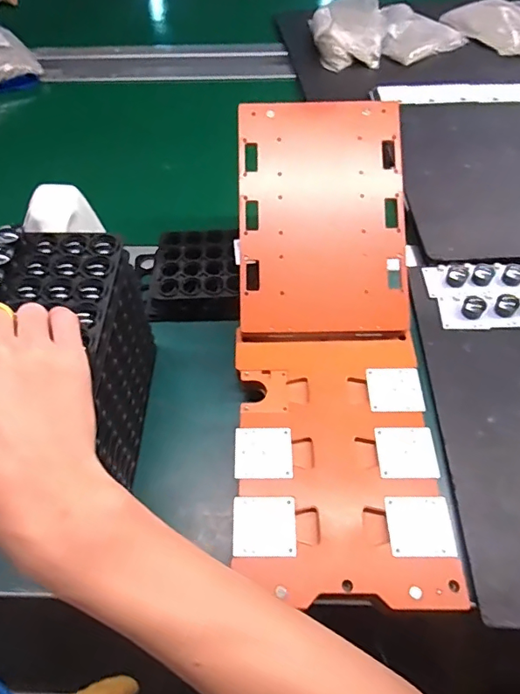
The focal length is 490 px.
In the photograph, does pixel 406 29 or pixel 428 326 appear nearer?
pixel 428 326

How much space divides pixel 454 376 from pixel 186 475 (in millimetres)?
278

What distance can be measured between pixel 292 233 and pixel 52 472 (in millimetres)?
327

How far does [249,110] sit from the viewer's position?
0.49 metres

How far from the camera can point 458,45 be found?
825 millimetres

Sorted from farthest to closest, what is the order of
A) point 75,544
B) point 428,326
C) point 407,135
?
1. point 407,135
2. point 428,326
3. point 75,544

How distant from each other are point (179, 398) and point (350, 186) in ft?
0.88

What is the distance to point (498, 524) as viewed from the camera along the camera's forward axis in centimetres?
40.3

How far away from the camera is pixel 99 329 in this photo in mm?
337

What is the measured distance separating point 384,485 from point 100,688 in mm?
247

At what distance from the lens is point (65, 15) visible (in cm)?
116.8

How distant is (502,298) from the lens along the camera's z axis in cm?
51.6

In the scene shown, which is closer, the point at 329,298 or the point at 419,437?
the point at 419,437

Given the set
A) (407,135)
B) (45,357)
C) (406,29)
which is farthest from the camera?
(406,29)

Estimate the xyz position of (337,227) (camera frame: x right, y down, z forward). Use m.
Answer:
(0.076, -0.116, 0.477)

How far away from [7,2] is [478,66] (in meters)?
0.95

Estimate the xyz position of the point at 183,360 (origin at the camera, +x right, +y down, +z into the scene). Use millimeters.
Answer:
(-78, 14, 496)

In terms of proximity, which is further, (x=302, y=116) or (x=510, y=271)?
(x=510, y=271)

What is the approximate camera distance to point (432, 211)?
0.60 metres

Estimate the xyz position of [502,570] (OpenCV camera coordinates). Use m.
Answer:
(0.189, 0.174, 0.382)

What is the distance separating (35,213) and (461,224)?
1.571ft

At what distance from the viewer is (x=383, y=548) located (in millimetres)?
367

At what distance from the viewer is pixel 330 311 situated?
1.526ft
